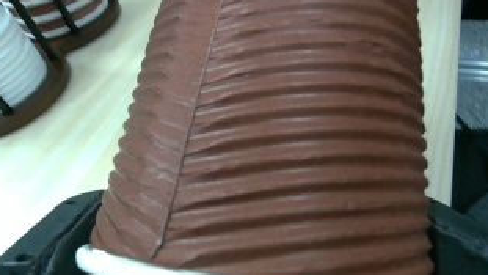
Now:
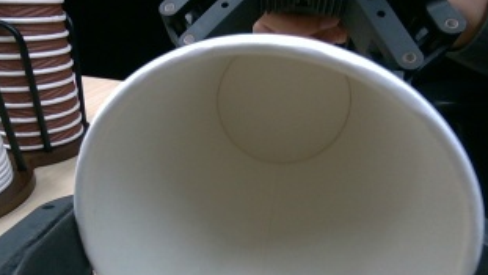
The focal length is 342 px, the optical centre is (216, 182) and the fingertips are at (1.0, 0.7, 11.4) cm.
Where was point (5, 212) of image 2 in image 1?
[46, 106]
